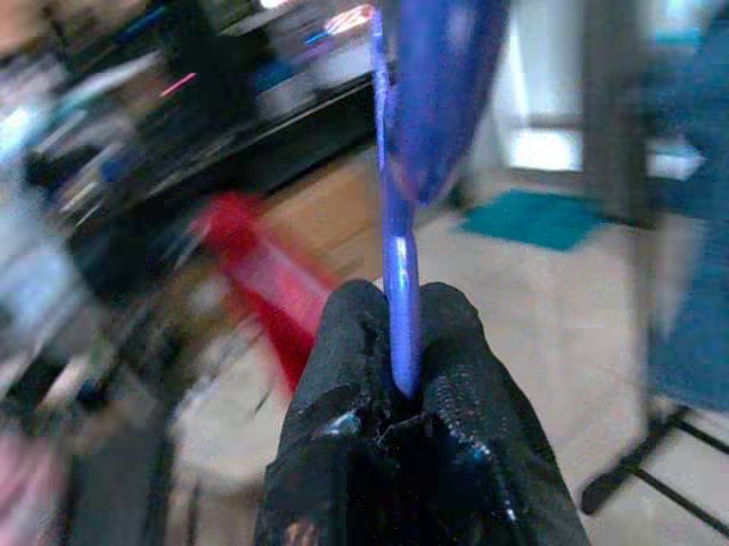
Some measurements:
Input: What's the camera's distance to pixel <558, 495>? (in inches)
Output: around 2.3in
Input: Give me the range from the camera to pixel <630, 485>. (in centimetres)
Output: around 83.8cm
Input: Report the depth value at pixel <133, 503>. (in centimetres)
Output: around 81.3cm
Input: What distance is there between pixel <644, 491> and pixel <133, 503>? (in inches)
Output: around 35.8in
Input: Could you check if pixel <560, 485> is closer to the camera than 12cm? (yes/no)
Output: yes
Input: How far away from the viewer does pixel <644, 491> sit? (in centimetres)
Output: around 82.1cm
